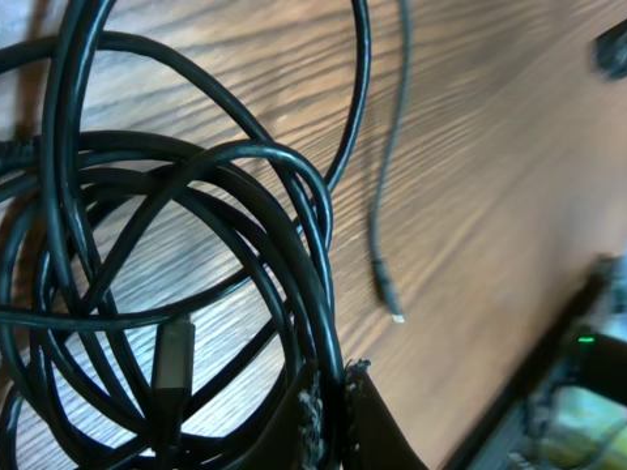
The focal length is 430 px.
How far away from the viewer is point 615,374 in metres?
0.38

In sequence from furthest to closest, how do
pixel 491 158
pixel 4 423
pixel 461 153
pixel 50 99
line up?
pixel 491 158 → pixel 461 153 → pixel 4 423 → pixel 50 99

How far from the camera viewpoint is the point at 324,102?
19.5 cm

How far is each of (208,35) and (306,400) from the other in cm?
13.6

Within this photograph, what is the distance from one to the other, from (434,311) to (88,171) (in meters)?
0.24

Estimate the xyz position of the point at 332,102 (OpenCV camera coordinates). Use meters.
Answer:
(0.009, -0.062, 0.198)

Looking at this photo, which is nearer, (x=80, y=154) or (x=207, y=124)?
(x=80, y=154)

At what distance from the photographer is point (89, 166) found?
122 millimetres

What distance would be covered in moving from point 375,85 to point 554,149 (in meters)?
0.23

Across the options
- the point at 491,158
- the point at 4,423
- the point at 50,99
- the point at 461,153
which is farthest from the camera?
the point at 491,158

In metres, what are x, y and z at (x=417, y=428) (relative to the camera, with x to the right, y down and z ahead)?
(0.079, 0.147, 0.315)

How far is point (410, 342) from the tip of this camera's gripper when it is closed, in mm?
202

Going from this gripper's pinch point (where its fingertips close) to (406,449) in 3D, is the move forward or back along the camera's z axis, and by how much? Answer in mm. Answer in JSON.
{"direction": "back", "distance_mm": 36}

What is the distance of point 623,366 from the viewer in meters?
0.38

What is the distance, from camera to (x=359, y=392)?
0.251 feet

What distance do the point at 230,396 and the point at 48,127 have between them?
0.14m

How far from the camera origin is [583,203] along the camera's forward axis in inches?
16.83

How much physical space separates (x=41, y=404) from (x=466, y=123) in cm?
25.7

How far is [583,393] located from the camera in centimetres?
40.4

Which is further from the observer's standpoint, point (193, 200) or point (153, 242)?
point (153, 242)

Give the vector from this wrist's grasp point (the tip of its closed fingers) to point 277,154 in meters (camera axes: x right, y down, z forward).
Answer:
(-0.014, -0.054, 0.010)

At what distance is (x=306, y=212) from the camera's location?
0.11m

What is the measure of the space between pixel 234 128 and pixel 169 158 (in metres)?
0.05

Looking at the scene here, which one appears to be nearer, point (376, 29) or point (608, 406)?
point (376, 29)

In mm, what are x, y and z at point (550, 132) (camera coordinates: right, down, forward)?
(201, -87, 346)

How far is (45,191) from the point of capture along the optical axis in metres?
0.11

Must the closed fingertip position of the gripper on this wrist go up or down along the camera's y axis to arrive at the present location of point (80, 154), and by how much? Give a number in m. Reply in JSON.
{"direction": "up", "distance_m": 0.056}
